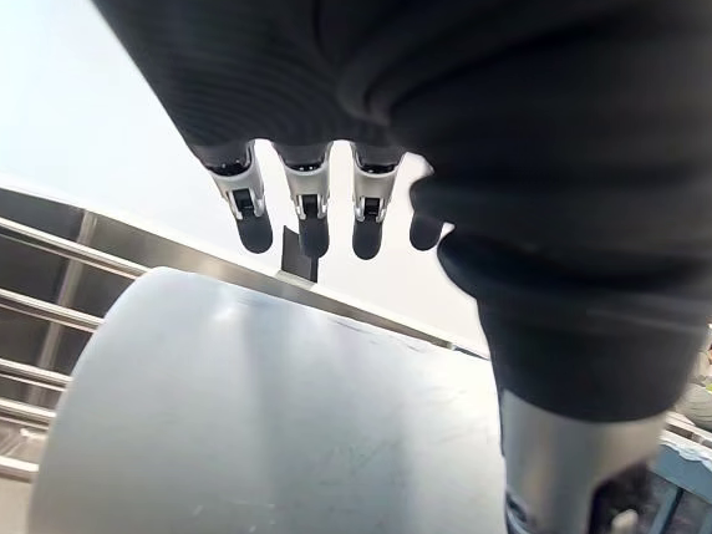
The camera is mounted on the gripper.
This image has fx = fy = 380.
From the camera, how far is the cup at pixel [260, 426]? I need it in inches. 3.0 in.
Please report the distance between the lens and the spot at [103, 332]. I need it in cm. 8.0 cm.
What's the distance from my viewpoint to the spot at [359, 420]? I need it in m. 0.082 m.
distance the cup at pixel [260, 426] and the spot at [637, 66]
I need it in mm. 81 mm.
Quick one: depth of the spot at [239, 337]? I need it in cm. 8.4 cm.
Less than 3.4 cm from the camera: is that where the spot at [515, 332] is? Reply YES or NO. NO.
